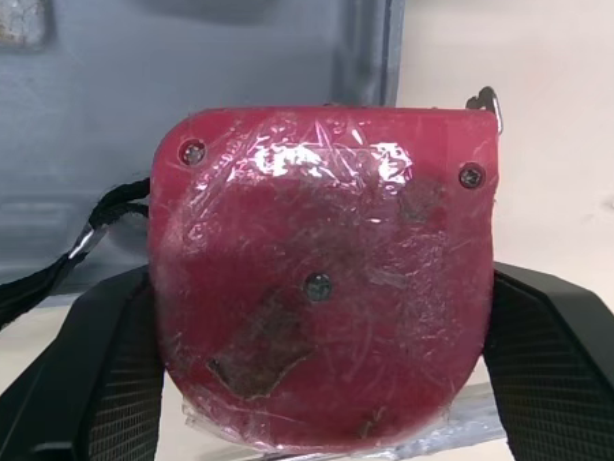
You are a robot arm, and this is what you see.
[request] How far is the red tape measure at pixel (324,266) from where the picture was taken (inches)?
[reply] about 3.4 inches
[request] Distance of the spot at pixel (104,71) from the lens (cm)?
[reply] about 11.4 centimetres
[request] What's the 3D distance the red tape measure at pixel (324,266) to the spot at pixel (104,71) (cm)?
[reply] about 6.8 centimetres
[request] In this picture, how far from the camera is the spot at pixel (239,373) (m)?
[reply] about 0.087 metres
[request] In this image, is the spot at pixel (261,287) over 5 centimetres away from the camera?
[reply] yes
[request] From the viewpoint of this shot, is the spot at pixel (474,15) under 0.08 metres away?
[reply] no
